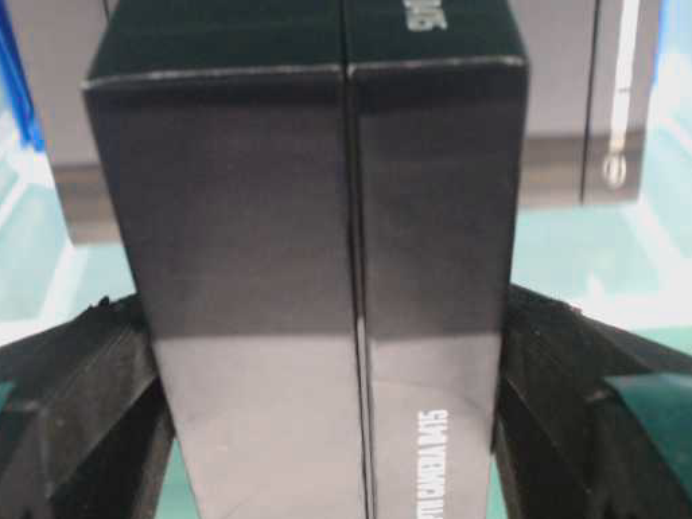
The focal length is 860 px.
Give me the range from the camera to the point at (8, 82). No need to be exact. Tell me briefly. The point at (8, 82) lies at roughly 35 centimeters from the camera.
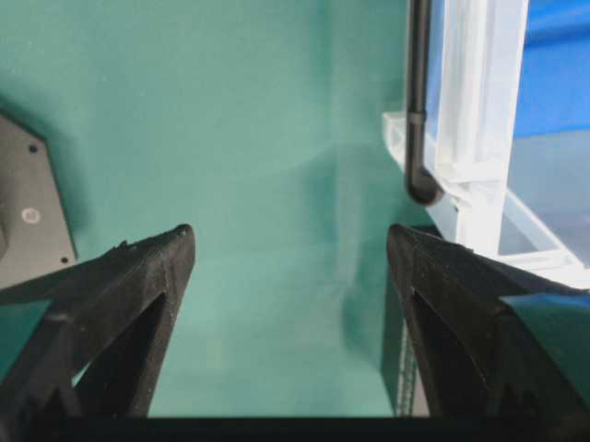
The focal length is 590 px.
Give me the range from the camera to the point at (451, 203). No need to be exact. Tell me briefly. The point at (451, 203) lies at roughly 28 centimeters from the camera.
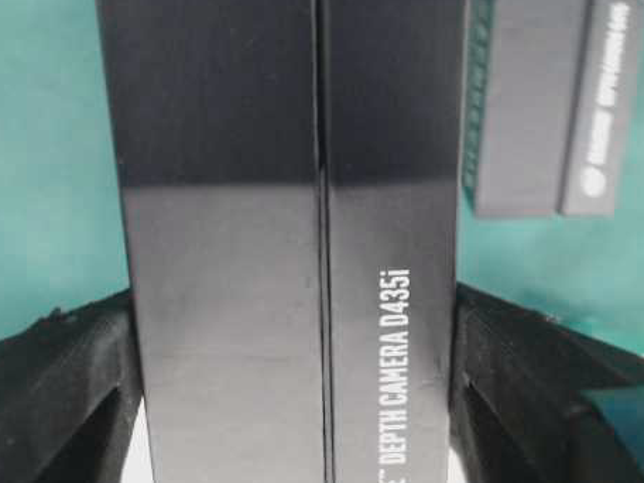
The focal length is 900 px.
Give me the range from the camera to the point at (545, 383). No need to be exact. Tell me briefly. The point at (545, 383) lies at roughly 11 centimeters from the camera.
